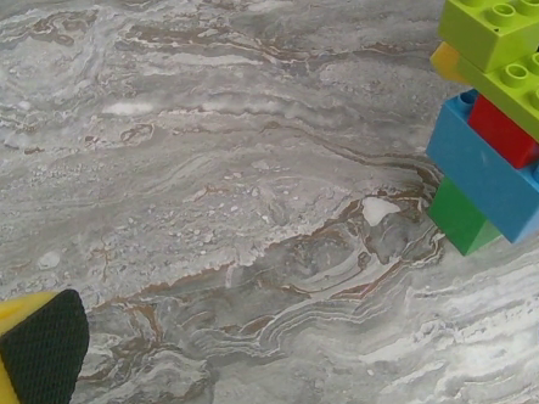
The red block at pixel <512, 127> — how far ahead of the fingertips along the approach axis in millimeters?
Answer:
Roughly 110 mm
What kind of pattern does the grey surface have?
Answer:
Swirling, marble-like veins
Do we move right or left to line up with the red block at pixel <512, 127>?
Answer:
Right
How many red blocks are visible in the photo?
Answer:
One
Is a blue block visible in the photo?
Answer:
Yes, it is.
